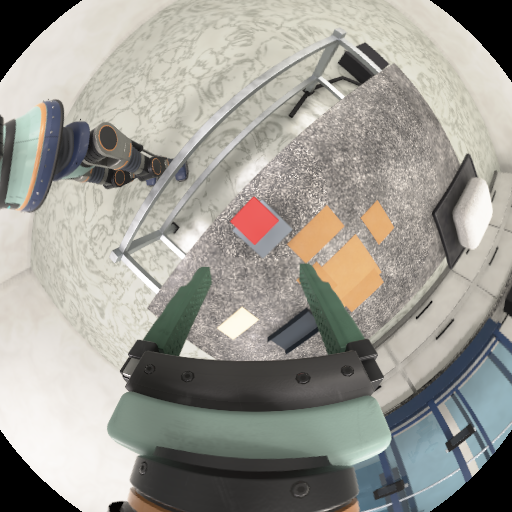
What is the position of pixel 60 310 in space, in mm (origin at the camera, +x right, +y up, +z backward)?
(-3234, -902, -1758)

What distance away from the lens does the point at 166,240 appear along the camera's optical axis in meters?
1.11

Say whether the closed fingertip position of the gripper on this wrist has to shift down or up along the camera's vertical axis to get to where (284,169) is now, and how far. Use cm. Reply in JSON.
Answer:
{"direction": "up", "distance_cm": 28.7}

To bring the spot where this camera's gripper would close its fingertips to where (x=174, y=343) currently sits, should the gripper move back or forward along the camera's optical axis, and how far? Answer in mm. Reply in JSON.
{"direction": "back", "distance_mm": 84}

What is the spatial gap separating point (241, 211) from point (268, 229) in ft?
0.18

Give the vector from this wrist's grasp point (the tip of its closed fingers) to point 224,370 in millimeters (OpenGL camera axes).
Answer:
(-9, -22, 115)

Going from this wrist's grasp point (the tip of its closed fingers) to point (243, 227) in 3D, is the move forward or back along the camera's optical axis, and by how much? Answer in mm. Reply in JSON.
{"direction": "forward", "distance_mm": 147}

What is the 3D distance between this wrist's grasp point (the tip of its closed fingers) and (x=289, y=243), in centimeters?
46.1

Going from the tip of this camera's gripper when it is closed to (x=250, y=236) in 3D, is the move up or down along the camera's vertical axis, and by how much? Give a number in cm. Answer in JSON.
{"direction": "up", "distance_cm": 4.9}

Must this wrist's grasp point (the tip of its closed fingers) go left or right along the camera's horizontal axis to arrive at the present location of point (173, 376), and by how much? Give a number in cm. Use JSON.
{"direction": "left", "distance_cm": 2.6}

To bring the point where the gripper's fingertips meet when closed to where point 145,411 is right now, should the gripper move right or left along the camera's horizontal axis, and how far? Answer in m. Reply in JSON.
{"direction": "left", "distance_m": 0.031}

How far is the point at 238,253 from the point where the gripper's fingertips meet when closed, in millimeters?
466

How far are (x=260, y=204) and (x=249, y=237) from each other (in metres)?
0.06

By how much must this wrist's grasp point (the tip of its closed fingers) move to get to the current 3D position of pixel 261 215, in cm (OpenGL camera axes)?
(1.0, 8.4, -13.9)

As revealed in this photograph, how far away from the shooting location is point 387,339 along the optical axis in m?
1.62

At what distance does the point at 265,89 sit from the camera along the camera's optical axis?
98.0 centimetres

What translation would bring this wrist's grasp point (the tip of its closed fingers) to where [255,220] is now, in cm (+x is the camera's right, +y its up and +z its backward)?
(0.0, 7.6, -14.2)

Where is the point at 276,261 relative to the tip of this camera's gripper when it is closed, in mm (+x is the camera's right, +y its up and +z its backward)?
(71, -3, -468)

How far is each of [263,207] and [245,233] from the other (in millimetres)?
54

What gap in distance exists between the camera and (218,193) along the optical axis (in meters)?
1.25
